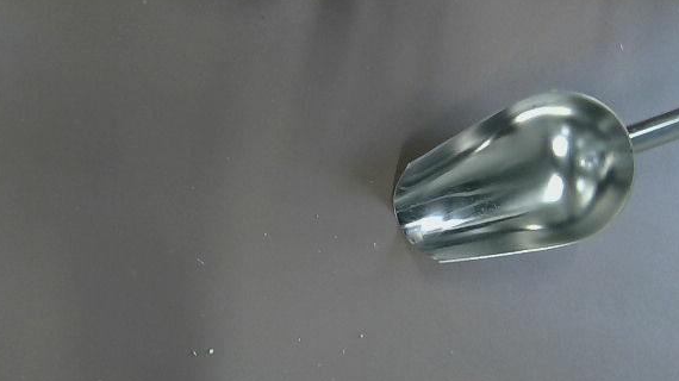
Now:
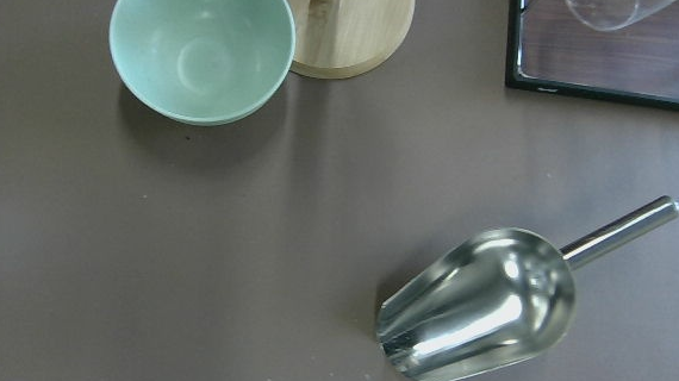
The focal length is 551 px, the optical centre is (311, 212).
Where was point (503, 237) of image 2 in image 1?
[561, 104]
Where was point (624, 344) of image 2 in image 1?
[664, 250]
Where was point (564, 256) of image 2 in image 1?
[629, 134]
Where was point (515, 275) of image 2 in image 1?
[562, 153]
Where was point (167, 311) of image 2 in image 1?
[158, 140]
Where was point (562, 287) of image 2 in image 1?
[617, 172]
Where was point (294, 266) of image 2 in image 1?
[310, 110]
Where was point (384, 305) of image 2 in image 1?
[407, 168]
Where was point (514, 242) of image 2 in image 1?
[571, 112]
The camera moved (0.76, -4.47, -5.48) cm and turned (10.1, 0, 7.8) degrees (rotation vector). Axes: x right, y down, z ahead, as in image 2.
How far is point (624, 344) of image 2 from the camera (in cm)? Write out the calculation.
In image 1: (664, 250)
Lens distortion: small
Without the rotation = (664, 250) rotated by (-10.1, 0, -7.8) degrees = (680, 299)
Parallax in x = 680 − 624 = 56 px
Pixels from centre = 680 − 311 = 369 px
Depth = (focal length × move right − pixels from centre × move ahead) / parallax = (551 × 0.76 − 369 × (-5.48)) / 56 = (418.76 − (-2022.12)) / 56 = 2440.88 / 56 = 43.6 cm
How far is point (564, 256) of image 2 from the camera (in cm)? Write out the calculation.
In image 1: (629, 134)
Lens distortion: small
Without the rotation = (629, 134) rotated by (-10.1, 0, -7.8) degrees = (617, 190)
Parallax in y = 190 − 256 = -66 px
Pixels from centre = 190 − 212 = -22 px
Depth = (focal length × move down − pixels from centre × move ahead) / parallax = (551 × (-4.47) − (-22) × (-5.48)) / (-66) = (-2462.97 − 120.56) / (-66) = -2583.53 / (-66) = 39.1 cm
